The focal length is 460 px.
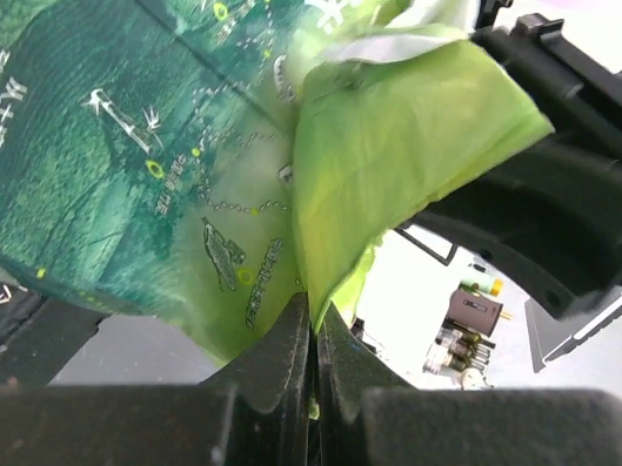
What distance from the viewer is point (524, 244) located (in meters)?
0.182

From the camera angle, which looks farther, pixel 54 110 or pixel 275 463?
pixel 54 110

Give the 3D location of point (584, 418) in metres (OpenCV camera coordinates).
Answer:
(0.020, 0.013, 0.032)

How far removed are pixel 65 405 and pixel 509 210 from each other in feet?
0.612

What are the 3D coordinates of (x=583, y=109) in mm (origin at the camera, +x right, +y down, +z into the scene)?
(92, -41, 154)

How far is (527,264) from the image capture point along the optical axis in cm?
18.1

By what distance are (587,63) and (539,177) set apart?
0.169 feet

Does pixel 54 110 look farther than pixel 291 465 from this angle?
Yes

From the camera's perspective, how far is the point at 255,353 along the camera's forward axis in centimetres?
9.3

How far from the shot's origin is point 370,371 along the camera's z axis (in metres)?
0.083

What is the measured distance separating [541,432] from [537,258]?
0.165 metres

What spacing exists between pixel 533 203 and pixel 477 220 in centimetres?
2.3

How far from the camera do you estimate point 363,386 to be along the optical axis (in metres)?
0.075

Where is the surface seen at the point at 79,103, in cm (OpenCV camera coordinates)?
(-7.0, -3.9, 14.0)

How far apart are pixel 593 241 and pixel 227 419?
6.78 inches

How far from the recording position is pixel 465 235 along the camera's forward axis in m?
0.194

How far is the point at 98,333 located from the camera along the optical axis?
32.8 cm

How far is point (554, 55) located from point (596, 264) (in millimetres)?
81

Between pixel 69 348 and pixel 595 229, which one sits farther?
pixel 69 348

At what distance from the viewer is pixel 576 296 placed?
0.170 meters

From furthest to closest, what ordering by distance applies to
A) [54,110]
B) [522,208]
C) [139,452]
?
[522,208], [54,110], [139,452]

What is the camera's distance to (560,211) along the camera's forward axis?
6.70 inches

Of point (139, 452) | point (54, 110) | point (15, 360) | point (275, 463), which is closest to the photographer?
point (139, 452)
